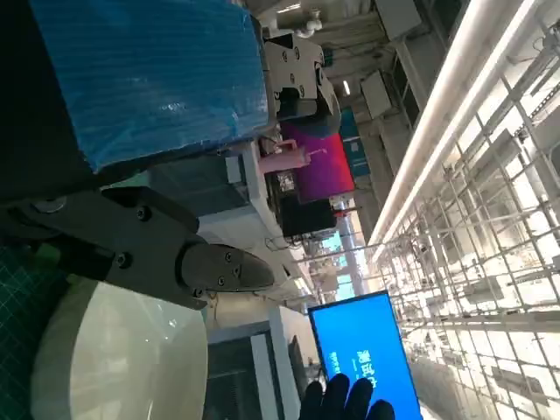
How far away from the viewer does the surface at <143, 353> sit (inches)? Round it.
16

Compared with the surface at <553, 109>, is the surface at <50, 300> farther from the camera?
nope

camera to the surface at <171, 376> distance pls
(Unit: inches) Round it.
17

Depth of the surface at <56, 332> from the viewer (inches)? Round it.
10

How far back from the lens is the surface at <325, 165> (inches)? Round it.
83

